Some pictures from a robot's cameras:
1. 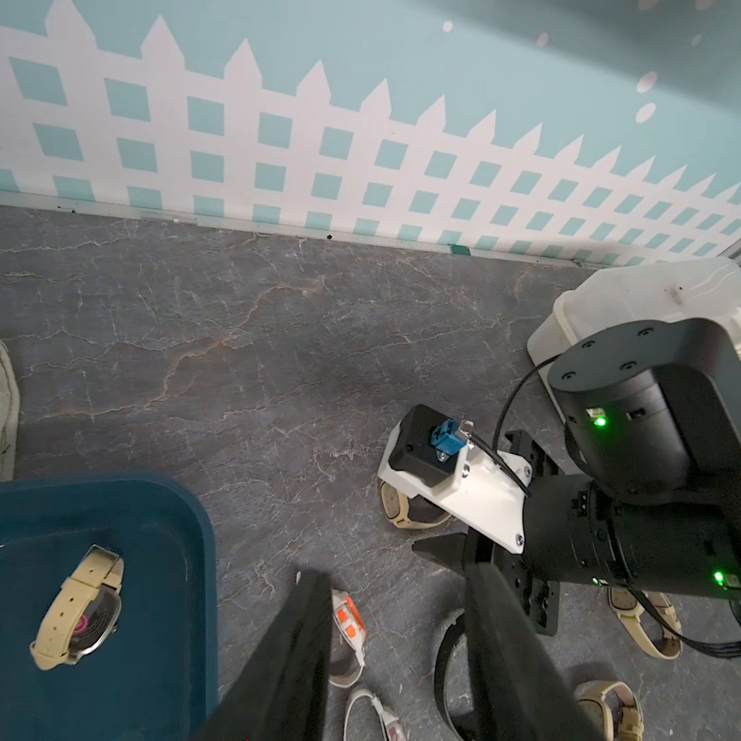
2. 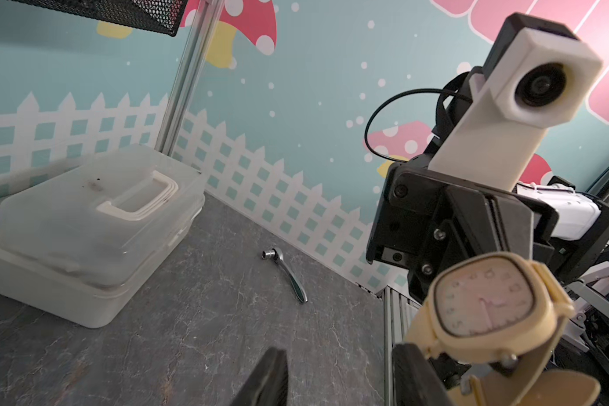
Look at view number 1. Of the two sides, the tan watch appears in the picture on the left.
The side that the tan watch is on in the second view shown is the right.
